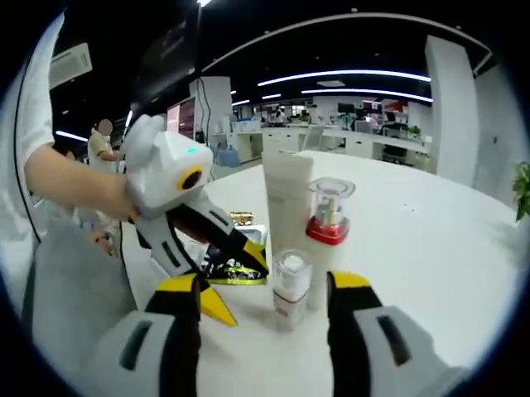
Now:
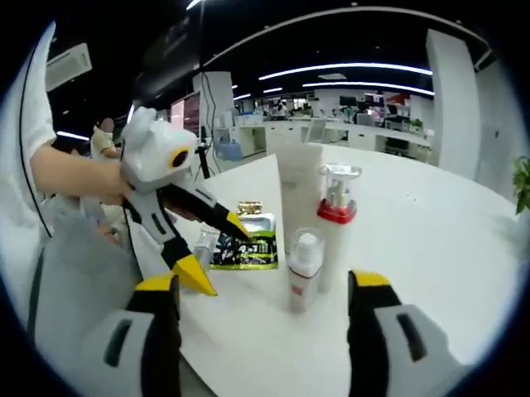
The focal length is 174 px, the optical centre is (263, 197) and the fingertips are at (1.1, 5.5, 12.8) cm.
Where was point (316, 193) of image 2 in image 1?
[306, 210]
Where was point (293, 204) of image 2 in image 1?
[280, 221]
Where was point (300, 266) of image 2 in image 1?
[285, 291]
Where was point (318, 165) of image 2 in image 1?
[308, 180]
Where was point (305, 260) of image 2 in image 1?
[291, 284]
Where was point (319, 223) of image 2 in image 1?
[307, 243]
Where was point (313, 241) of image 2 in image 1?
[299, 264]
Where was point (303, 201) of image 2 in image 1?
[291, 218]
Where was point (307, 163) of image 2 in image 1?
[297, 177]
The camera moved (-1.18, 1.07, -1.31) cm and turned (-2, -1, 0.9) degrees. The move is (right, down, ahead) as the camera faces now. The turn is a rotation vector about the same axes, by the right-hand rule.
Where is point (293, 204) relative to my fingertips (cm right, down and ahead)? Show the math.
Same point in image 1: (280, 221)
Lens distortion: small
Corrected for the turn = (280, 221) rotated by (2, 1, -0.9) degrees = (283, 215)
Shift in y = 215 − 204 = 11 px
Pixels from centre = 215 − 197 = 18 px
Depth = (focal length × move down − pixels from centre × move ahead) / shift = (174 × 1.07 − 18 × (-1.31)) / 11 = (186.18 − (-23.58)) / 11 = 209.76 / 11 = 19.1 cm
Right of the camera = (x − centre x) × depth / focal length = (293 − 263) × 19.1 / 174 = 3.3 cm
Down from the camera = (y − centre y) × depth / focal length = (204 − 197) × 19.1 / 174 = 0.8 cm
From the fingertips = (right, down, depth) − fingertips = (3.3, 0.8, 19.1) − (1.1, 5.5, 12.8) = (2.2, -4.7, 6.3) cm
Between the fingers? no
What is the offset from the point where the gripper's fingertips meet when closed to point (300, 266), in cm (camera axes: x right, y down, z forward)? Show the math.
Same point in image 1: (285, 291)
Lens distortion: too large to triangulate
Depth by eye ≈ 14.7 cm
Right of the camera ≈ 3.3 cm
Down from the camera ≈ 6.3 cm
From the fingertips = (right, down, depth) − fingertips = (3.3, 6.3, 14.7) − (1.1, 5.5, 12.8) = (2.2, 0.8, 1.9) cm
Between the fingers? no
